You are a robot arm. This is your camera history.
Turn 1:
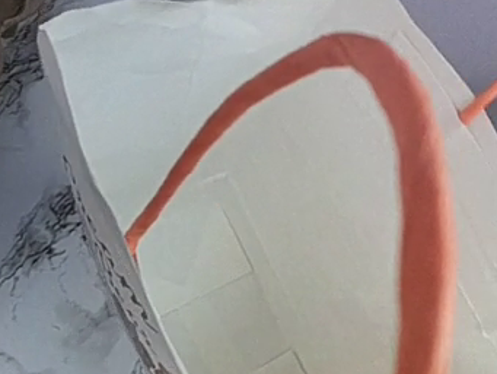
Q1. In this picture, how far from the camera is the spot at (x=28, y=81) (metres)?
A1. 0.400

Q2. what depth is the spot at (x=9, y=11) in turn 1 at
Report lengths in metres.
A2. 0.417

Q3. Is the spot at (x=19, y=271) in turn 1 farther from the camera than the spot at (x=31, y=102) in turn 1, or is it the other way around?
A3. spot at (x=31, y=102) in turn 1

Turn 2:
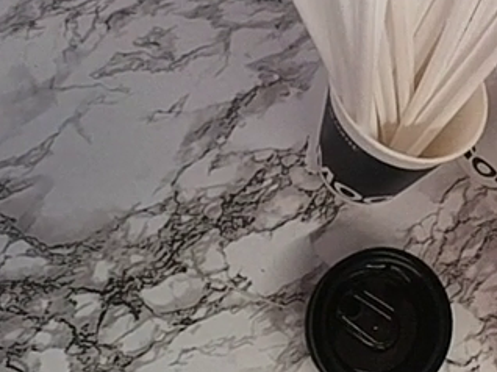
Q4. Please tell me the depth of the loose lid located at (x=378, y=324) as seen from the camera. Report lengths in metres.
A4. 0.307

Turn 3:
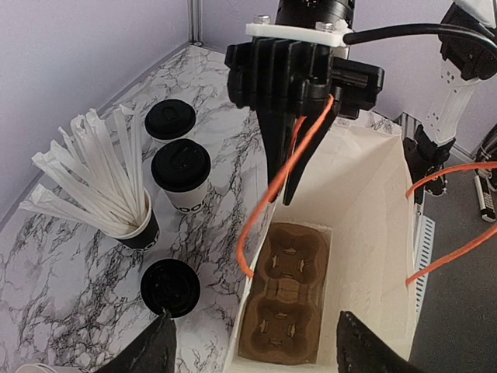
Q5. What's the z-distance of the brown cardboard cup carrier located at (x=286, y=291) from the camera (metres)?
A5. 0.367

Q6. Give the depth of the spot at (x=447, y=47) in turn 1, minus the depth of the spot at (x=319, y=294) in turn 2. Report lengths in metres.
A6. 0.243

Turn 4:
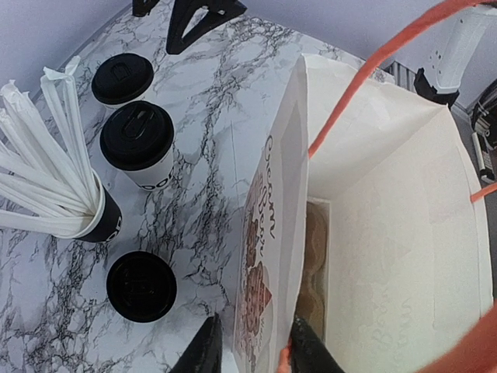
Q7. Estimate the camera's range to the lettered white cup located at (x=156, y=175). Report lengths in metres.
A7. 0.308

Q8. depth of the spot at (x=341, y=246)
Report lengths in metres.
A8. 0.300

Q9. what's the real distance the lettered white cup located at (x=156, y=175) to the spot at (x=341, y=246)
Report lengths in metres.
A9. 0.241

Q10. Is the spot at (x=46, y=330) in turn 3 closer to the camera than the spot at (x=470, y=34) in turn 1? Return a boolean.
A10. true

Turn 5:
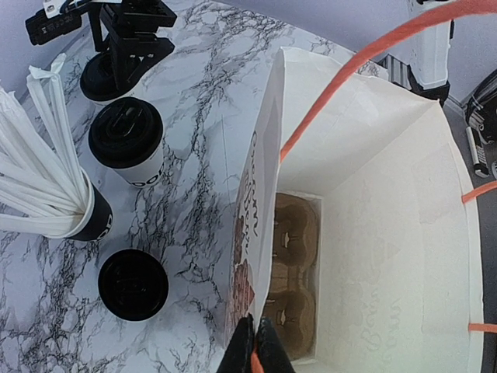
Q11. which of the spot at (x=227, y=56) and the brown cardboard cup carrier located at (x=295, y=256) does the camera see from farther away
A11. spot at (x=227, y=56)

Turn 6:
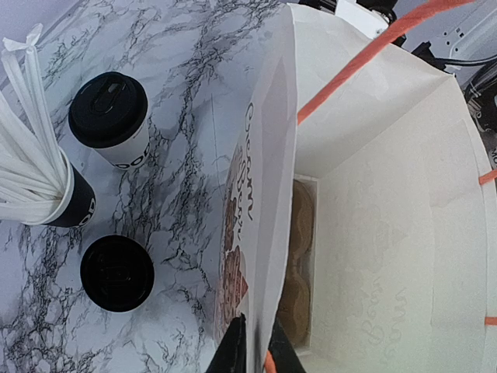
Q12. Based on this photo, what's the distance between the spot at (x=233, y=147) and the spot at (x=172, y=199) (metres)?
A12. 0.113

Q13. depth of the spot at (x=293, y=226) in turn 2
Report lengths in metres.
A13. 0.344

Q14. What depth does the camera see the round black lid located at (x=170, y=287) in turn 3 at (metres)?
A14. 0.369

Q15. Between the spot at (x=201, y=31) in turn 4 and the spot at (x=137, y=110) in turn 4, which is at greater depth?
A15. spot at (x=137, y=110) in turn 4

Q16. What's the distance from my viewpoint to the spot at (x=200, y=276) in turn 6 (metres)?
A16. 0.313

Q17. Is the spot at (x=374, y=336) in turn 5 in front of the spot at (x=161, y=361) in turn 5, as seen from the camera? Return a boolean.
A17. true

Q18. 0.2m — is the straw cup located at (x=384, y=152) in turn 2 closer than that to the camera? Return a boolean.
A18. false

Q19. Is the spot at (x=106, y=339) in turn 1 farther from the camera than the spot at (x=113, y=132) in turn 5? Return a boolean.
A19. true

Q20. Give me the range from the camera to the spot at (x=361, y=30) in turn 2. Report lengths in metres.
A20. 0.183

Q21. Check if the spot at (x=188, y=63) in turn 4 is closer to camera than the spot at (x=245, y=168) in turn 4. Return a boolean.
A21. false

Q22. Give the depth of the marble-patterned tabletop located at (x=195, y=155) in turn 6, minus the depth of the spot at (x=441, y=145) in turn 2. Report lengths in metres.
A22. 0.075

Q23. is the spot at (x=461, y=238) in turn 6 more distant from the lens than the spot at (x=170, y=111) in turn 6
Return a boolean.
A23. false

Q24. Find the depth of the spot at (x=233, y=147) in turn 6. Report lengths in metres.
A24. 0.370

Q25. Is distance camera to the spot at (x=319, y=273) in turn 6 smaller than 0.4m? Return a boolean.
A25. true

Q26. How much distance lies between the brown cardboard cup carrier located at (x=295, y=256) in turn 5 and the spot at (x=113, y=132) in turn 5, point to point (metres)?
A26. 0.263

